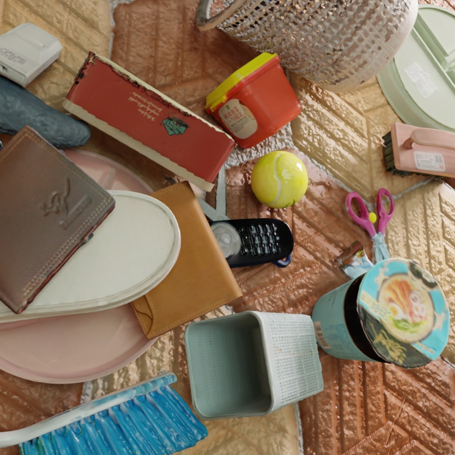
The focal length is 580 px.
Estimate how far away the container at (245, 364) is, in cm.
56.1
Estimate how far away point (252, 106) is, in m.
0.620
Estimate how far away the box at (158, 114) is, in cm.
59.2
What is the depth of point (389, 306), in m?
0.567
